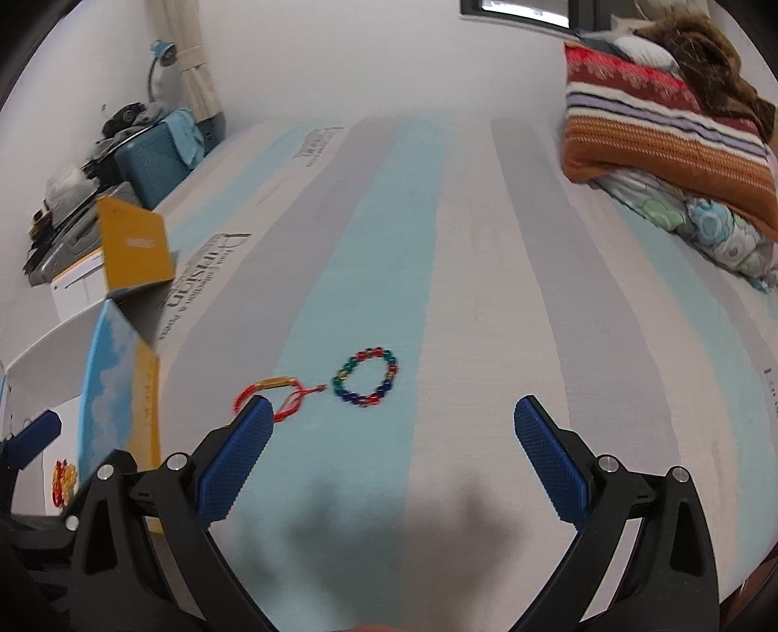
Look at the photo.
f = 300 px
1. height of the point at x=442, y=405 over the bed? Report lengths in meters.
0.000 m
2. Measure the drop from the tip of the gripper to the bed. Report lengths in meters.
0.135 m
